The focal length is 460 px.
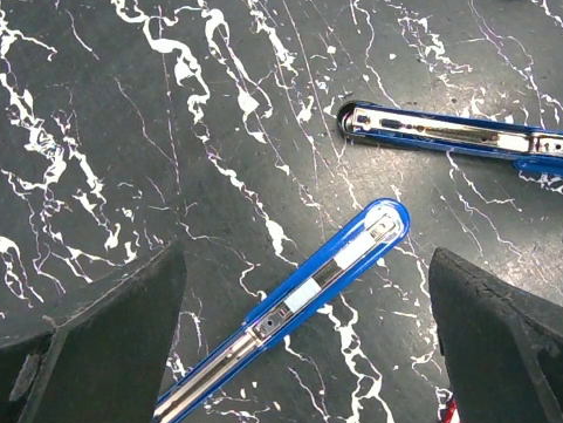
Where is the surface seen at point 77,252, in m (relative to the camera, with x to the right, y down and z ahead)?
(-0.169, 0.034, 0.393)

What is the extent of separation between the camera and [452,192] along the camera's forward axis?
348 mm

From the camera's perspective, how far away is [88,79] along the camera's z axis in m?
0.395

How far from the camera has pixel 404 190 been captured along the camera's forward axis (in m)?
0.354

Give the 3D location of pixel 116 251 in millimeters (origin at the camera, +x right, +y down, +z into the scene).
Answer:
(-136, 33, 388)

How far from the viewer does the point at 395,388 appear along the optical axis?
0.352 meters

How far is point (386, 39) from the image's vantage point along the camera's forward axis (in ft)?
1.173

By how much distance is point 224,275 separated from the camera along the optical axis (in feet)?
1.227

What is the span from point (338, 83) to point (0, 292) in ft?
1.094

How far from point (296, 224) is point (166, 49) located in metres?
0.182

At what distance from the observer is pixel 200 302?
1.236 feet

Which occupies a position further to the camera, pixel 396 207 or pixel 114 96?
pixel 114 96

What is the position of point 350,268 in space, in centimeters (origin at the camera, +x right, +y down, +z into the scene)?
(5.1, 4.2, 33.4)

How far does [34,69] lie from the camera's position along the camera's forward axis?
403mm

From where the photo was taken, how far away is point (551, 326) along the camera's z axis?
7.9 centimetres

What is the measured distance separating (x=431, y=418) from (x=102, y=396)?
1.046ft

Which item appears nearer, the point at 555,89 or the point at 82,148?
the point at 555,89

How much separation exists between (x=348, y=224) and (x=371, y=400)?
5.41 inches

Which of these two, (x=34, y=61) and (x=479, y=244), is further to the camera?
(x=34, y=61)

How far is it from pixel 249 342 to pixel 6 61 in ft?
1.049

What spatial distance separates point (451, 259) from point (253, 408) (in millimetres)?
291
